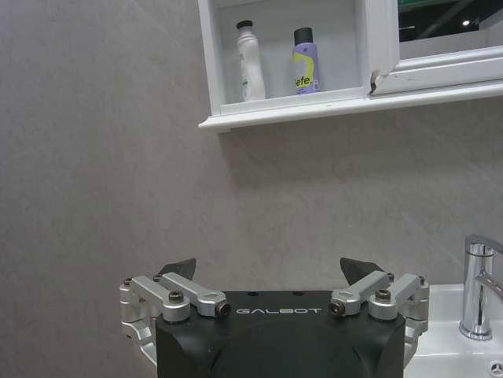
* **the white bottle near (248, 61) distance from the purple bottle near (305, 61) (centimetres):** 10.2
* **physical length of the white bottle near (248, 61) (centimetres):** 13.4
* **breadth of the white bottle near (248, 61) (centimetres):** 3.8
